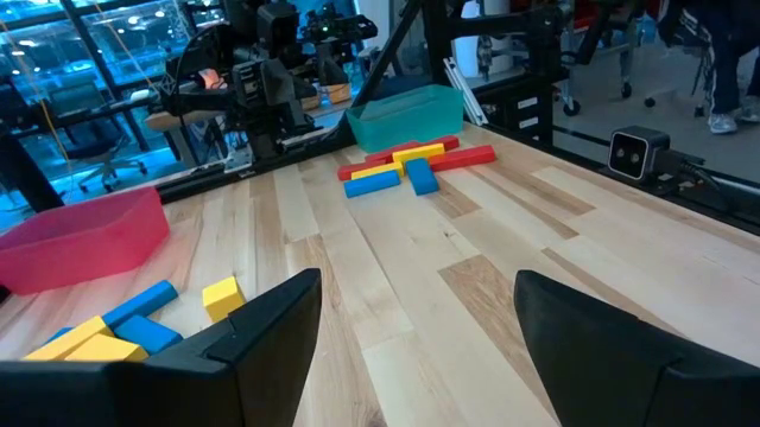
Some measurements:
**Scanning the image from left to right, would you reach the yellow block at <222, 295> after or before the gripper?**
before

**After turning the image 90 degrees clockwise, is the blue block at <368, 184> below or above the yellow block at <222, 295>?**
below

